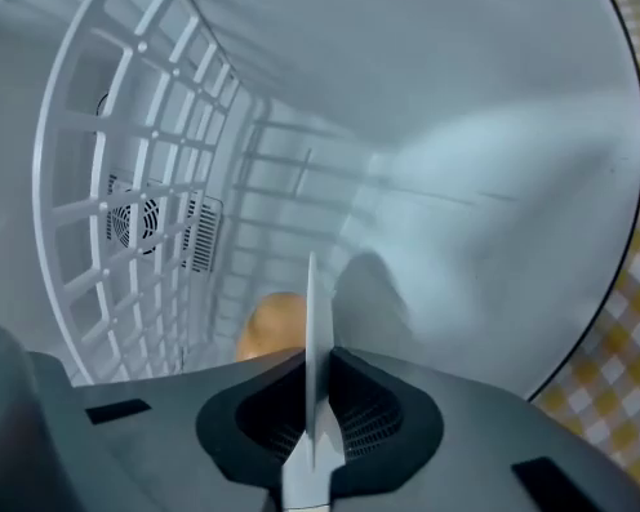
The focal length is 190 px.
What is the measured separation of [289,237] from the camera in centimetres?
22.8

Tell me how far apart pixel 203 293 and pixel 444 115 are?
311mm

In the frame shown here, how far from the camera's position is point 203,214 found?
0.21m

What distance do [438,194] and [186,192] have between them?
190mm

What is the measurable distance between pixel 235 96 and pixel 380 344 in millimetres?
249

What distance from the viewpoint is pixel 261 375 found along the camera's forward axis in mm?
72

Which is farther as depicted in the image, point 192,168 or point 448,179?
point 192,168

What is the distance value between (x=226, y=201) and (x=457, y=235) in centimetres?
21.7

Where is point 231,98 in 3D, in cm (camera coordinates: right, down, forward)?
(-8.2, -14.4, 14.2)

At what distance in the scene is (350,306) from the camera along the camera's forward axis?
0.605 feet

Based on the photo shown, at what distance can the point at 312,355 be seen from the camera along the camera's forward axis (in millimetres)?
93

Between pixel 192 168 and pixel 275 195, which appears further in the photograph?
pixel 275 195

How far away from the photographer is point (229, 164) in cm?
18.8

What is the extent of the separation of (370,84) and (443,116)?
4.8 centimetres

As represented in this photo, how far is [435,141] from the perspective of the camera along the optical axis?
0.11 meters

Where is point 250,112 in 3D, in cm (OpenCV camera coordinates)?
(-7.1, -14.6, 16.8)

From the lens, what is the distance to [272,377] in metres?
0.07

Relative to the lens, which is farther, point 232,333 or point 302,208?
point 232,333

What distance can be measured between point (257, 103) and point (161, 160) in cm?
12.2

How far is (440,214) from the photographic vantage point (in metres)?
0.10

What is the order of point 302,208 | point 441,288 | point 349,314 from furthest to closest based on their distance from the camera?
point 302,208
point 349,314
point 441,288

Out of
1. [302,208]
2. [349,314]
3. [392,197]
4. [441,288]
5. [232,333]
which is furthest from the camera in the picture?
[232,333]

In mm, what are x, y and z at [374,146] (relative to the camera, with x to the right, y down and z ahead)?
(58, -116, 186)
